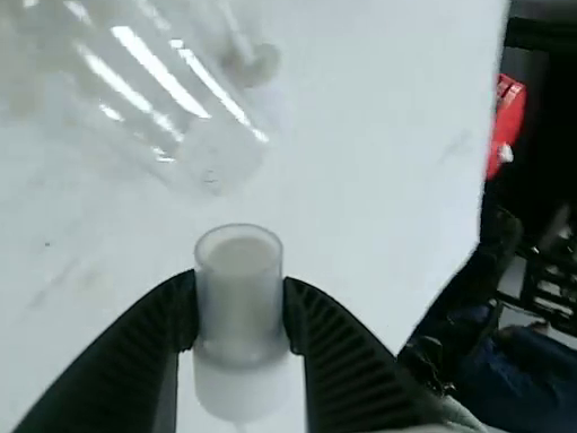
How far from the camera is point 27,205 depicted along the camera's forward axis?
167 mm

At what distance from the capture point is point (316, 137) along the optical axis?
0.275 metres

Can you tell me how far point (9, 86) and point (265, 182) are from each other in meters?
0.128

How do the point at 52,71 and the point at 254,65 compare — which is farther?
the point at 254,65

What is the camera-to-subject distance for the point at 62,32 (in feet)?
0.522

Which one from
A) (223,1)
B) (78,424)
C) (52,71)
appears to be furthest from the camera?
(223,1)

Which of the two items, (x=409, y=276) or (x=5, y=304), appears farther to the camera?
(x=409, y=276)

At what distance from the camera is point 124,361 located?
0.099 m

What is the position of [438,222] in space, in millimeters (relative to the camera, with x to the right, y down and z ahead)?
(131, 5, 450)

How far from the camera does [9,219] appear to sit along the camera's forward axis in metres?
0.164

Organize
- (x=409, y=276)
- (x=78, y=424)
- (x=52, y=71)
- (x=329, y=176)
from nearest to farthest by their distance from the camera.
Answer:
(x=78, y=424) → (x=52, y=71) → (x=329, y=176) → (x=409, y=276)

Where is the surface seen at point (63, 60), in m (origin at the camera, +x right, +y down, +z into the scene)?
(-0.071, -0.049, 0.162)

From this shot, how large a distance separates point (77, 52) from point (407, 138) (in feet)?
0.790

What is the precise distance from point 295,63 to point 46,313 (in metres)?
0.154

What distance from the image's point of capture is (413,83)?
336 mm

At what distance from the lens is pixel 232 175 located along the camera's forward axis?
0.773 feet

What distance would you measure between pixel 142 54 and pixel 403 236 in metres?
0.274

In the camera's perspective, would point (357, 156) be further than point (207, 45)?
Yes

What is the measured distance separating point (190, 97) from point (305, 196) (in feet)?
0.333

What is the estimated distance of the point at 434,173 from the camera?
40.7 cm

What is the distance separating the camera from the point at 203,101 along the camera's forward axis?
0.209 m

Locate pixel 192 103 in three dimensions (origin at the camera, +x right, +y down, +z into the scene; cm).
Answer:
(-3.9, -4.5, 20.5)

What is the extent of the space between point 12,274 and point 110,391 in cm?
10.1
